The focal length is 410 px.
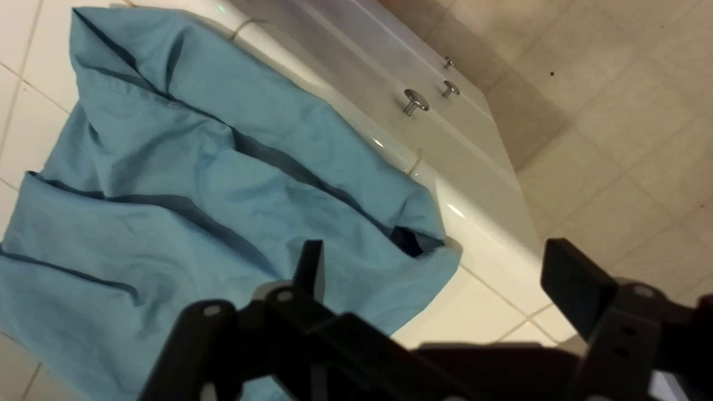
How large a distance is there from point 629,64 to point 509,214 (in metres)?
0.991

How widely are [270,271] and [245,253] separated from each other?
25 mm

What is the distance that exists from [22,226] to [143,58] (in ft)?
0.666

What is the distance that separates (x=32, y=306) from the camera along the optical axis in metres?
0.374

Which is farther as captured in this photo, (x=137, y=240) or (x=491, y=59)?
(x=491, y=59)

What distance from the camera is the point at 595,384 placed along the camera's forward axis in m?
0.073

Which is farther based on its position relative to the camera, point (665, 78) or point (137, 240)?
point (665, 78)

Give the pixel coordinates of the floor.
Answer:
[601,140]

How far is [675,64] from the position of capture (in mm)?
1073

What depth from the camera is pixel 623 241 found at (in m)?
1.298

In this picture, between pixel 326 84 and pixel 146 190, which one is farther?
pixel 146 190

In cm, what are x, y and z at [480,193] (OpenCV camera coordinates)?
(10.7, -0.8, 35.9)

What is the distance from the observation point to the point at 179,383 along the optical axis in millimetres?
83

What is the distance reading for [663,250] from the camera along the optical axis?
4.238ft

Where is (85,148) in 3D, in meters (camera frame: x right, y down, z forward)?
(-0.213, -0.042, 0.319)

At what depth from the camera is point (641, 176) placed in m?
1.208

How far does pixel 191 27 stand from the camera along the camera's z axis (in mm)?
267

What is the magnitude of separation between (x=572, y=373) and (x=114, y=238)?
36.9cm
